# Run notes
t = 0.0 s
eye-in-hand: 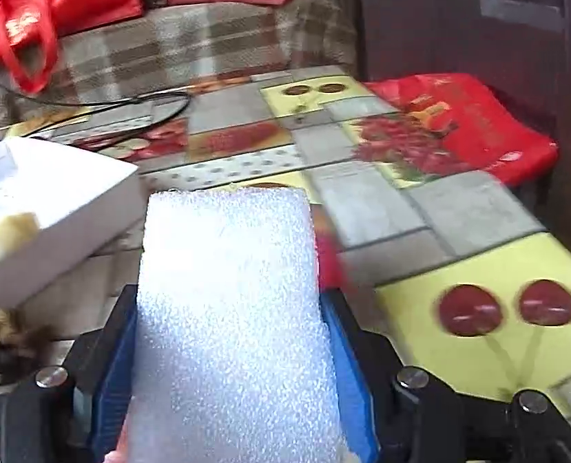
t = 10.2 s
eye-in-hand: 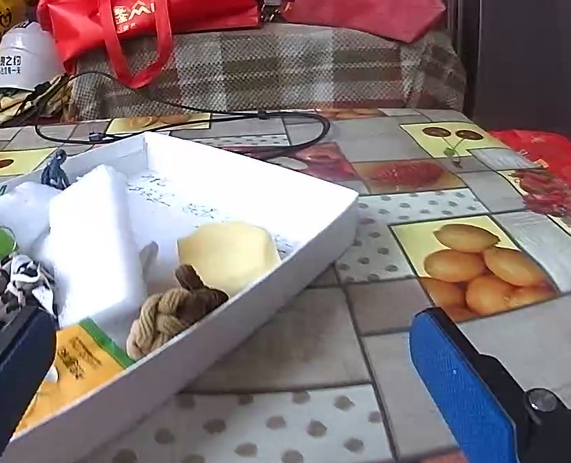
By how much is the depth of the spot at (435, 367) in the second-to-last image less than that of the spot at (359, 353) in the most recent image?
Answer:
41 mm
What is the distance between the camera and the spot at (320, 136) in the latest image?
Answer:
Roughly 520 mm
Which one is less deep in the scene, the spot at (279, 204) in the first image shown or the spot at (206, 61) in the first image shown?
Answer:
The spot at (279, 204) in the first image shown
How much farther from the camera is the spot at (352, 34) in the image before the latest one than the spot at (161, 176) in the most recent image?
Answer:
293 mm
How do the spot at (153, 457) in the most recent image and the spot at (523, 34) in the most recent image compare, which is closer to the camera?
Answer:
The spot at (153, 457) in the most recent image
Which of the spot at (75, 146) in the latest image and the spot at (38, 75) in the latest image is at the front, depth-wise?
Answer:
The spot at (75, 146) in the latest image
